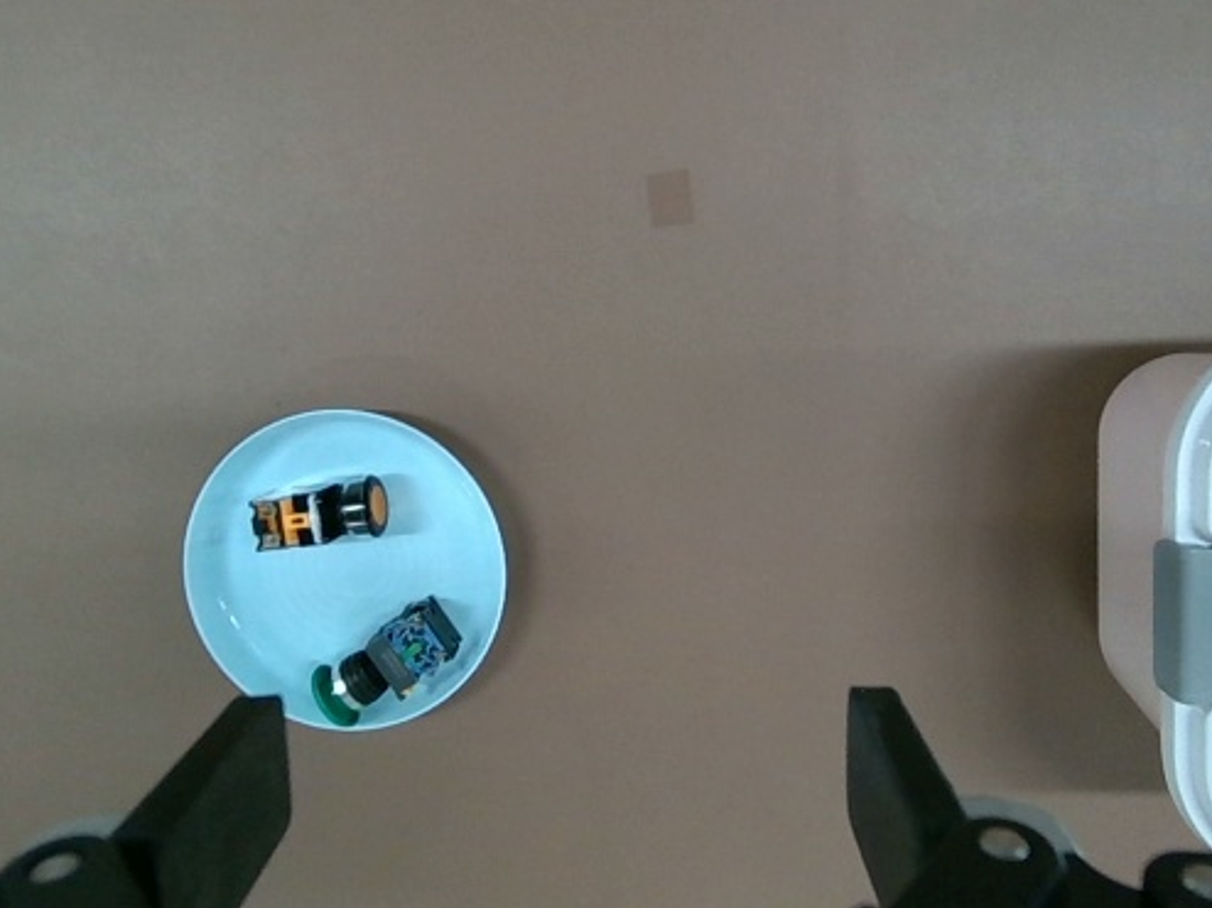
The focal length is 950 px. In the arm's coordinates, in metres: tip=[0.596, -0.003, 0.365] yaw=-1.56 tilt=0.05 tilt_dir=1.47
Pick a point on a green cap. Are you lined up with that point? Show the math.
Green cap: at (393, 661)
Spot straight below the gripper: (652, 404)
Offset right in the image: about -0.143 m
Offset up in the image: about -0.136 m
Image right, in the arm's axes = (cos(yaw), sin(yaw)) = (cos(-1.56), sin(-1.56)) = (0.011, -1.000)
Image up, in the arm's axes = (-sin(yaw), cos(yaw)) = (1.000, 0.011)
Move = offset right * image right + offset up * image up = -0.143 * (0.011, -1.000) + (-0.136) * (1.000, 0.011) = (-0.138, 0.142) m
Goal = tip + move = (0.596, -0.003) + (-0.138, 0.142) = (0.458, 0.139) m
Distance to move = sqrt((-0.138)^2 + 0.142^2) = 0.198 m
Lined up (within 0.02 m)? 0.198 >= 0.02, so no
